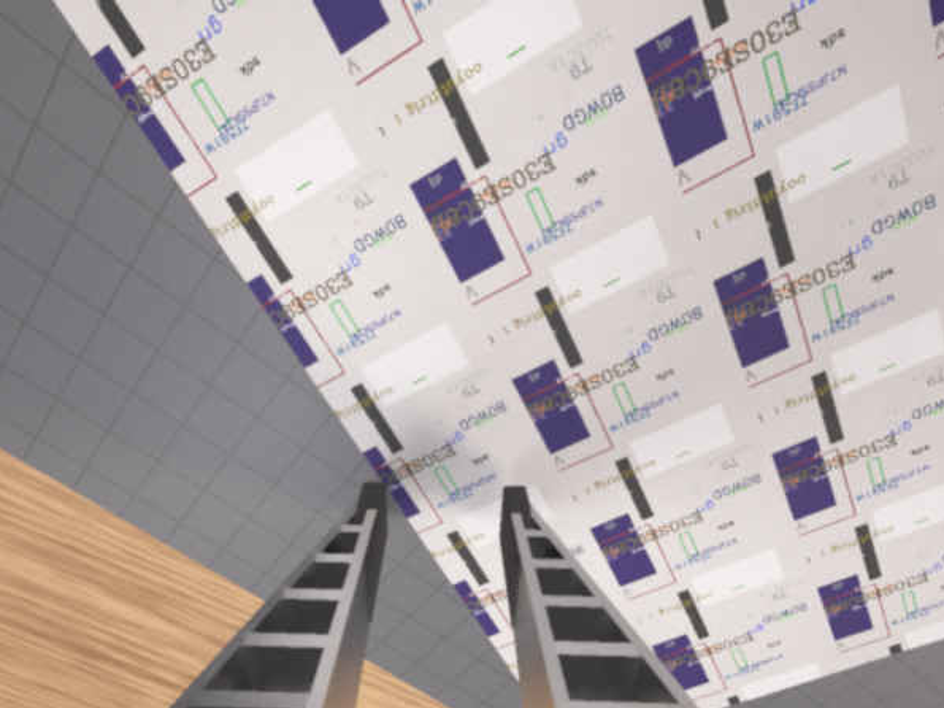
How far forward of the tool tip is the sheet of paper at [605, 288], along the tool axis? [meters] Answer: approx. 0.008 m
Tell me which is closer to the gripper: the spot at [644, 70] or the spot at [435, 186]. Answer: the spot at [435, 186]
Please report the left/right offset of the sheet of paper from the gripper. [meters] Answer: right by 0.044 m
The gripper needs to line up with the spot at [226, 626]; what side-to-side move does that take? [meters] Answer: left by 0.082 m
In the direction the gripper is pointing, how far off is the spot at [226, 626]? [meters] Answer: approx. 0.005 m
